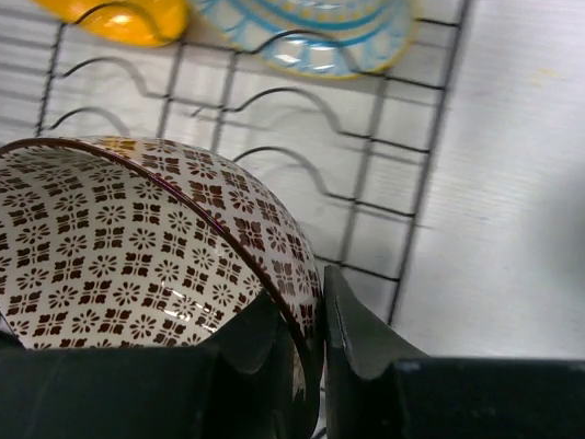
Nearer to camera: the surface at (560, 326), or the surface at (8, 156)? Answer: surface at (8, 156)
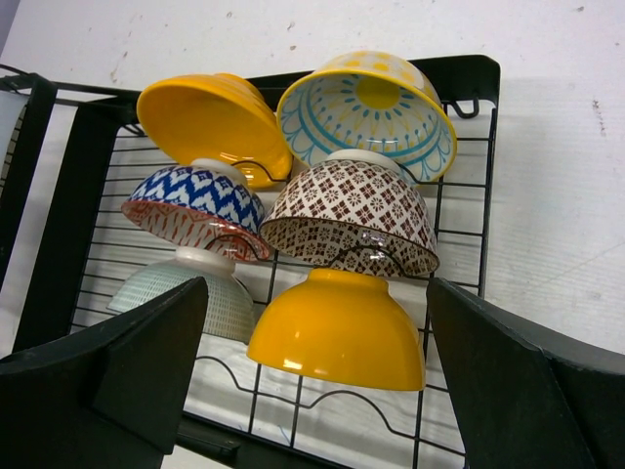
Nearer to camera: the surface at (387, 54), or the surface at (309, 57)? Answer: surface at (387, 54)
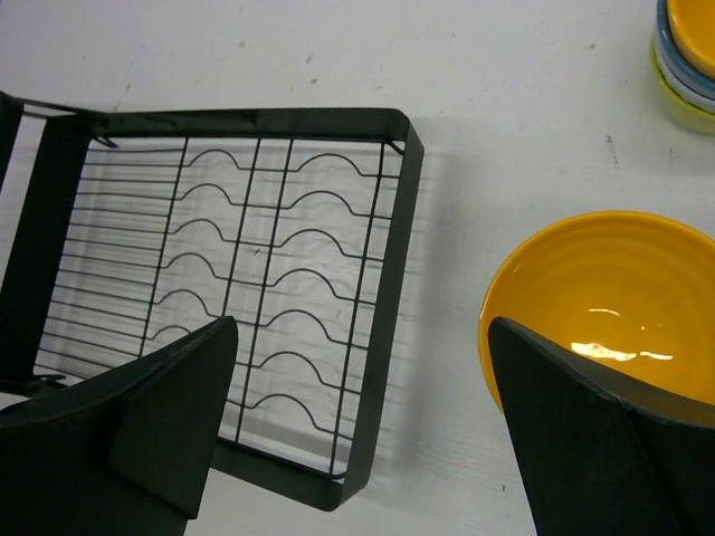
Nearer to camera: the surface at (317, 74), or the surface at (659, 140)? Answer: surface at (659, 140)
